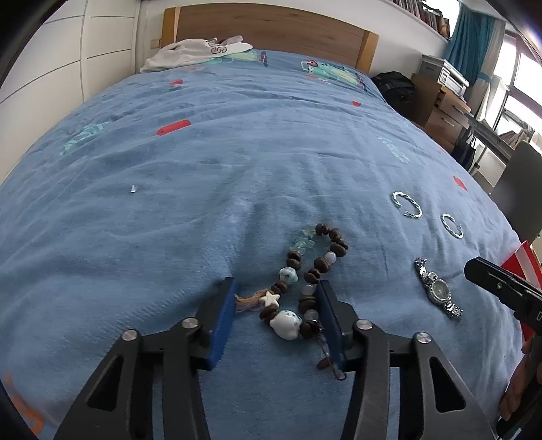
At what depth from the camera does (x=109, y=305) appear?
0.08m

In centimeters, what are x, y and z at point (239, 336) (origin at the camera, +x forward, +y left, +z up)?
(9.0, 1.7, -5.1)

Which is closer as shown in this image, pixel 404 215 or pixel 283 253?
pixel 283 253

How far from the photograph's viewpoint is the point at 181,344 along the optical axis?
0.06 metres

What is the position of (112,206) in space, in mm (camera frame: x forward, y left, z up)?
(127, 128, 19)

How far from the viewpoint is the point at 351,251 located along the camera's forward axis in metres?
0.14

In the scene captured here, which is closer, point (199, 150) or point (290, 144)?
point (199, 150)

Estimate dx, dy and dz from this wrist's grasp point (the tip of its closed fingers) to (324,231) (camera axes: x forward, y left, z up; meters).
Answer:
(0.008, -0.034, 0.034)

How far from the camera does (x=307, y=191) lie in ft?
0.55

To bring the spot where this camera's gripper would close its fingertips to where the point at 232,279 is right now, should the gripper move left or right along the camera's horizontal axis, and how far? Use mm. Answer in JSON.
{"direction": "left", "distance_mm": 22}

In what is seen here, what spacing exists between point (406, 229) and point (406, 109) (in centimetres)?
186.7

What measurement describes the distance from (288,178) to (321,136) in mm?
128

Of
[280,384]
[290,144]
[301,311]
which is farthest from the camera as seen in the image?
[290,144]

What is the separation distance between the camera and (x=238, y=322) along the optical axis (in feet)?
0.31

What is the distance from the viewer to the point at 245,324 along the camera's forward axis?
9.4cm

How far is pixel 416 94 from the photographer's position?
1089 millimetres

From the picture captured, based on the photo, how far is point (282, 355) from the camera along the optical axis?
0.286ft

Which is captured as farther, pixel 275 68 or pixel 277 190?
pixel 275 68

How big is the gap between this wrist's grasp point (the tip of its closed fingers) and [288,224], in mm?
42

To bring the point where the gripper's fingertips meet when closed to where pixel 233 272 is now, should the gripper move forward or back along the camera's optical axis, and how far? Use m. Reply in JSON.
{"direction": "back", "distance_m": 0.019}

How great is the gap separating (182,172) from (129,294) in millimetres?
112

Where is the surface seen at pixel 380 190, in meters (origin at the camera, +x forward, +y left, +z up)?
(0.194, -0.109, 0.042)

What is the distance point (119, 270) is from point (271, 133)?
0.21 meters

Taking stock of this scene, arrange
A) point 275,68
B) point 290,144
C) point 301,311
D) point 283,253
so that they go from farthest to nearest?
point 275,68 → point 290,144 → point 283,253 → point 301,311

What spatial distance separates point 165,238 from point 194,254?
0.080 feet

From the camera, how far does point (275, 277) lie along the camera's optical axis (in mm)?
114

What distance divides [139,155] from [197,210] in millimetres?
112
